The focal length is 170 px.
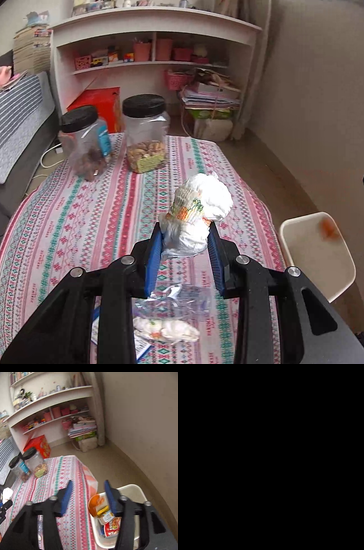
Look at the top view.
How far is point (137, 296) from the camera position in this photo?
0.061 m

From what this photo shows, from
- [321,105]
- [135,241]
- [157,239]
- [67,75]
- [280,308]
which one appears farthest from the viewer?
[67,75]

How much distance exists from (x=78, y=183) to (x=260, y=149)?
0.942 meters

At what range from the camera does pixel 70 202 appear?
328 millimetres

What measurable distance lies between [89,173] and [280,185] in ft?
2.800

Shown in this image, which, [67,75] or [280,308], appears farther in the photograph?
[67,75]

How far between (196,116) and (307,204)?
729 millimetres

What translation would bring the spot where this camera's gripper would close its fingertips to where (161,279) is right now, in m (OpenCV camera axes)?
(-0.036, 0.117, 0.111)

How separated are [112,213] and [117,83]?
102.5 centimetres

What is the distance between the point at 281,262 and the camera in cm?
26.2

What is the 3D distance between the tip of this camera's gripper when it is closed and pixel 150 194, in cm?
24.4

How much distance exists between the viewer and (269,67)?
72.5cm

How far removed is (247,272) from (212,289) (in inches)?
8.47

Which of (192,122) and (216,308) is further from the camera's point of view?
(192,122)

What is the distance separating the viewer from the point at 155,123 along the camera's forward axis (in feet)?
1.091

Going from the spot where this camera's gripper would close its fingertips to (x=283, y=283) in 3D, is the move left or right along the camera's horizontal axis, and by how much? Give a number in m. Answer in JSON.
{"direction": "right", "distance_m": 0.043}

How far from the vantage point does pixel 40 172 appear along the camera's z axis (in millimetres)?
716

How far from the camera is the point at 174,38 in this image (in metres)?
0.799

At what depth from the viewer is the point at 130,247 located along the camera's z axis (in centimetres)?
27.5

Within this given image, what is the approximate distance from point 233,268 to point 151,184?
326mm

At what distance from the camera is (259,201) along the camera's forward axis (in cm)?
37.8

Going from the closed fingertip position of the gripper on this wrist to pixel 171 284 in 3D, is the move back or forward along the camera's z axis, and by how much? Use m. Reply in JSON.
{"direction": "forward", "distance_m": 0.105}

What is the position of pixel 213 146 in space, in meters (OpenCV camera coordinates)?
(0.098, -0.113, 0.527)

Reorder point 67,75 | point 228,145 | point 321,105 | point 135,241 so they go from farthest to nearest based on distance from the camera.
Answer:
point 228,145, point 67,75, point 321,105, point 135,241

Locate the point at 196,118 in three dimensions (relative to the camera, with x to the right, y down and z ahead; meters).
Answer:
(0.077, -0.355, 0.921)

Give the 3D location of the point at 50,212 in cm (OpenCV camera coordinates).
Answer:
(-29.7, 6.7, 30.0)

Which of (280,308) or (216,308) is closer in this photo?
(280,308)
